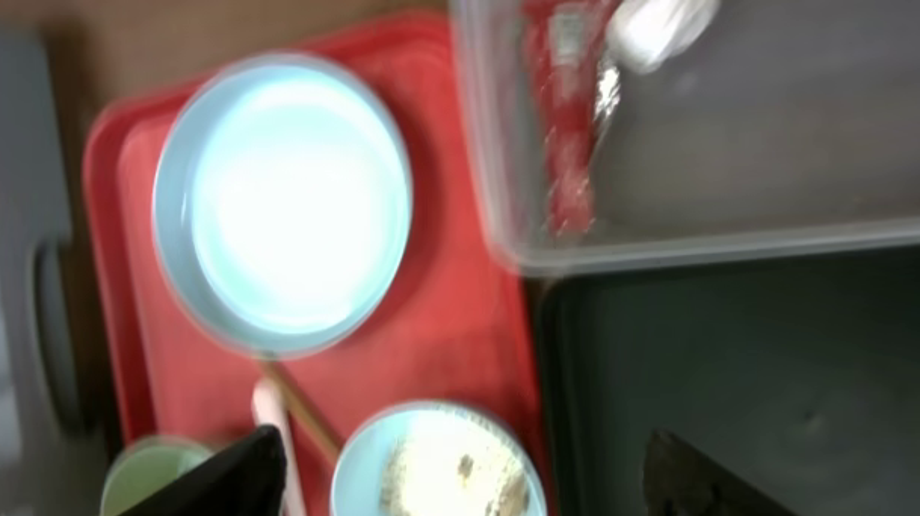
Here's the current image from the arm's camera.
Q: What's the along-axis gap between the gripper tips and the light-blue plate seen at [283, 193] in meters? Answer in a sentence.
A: Along the tool axis, the light-blue plate seen at [283, 193] sits beyond the tool tip by 0.243 m.
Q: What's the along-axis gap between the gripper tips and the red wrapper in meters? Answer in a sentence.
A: Along the tool axis, the red wrapper sits beyond the tool tip by 0.226 m.
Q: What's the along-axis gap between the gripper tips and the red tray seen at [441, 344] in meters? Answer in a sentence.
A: Along the tool axis, the red tray seen at [441, 344] sits beyond the tool tip by 0.187 m.
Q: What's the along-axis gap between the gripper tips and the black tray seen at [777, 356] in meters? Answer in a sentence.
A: Along the tool axis, the black tray seen at [777, 356] sits beyond the tool tip by 0.145 m.
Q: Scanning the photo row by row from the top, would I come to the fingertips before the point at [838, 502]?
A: Yes.
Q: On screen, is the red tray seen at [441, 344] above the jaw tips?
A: Yes.
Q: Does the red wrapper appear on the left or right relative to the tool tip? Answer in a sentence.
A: Relative to my fingers, the red wrapper is on my right.
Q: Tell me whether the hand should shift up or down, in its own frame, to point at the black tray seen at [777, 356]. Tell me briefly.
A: Move down.
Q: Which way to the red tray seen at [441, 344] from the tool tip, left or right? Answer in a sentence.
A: Relative to my fingers, the red tray seen at [441, 344] is on my left.
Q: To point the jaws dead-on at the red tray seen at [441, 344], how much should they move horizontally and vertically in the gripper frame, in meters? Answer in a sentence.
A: The gripper should go 0.014 m to the left and 0.097 m down.
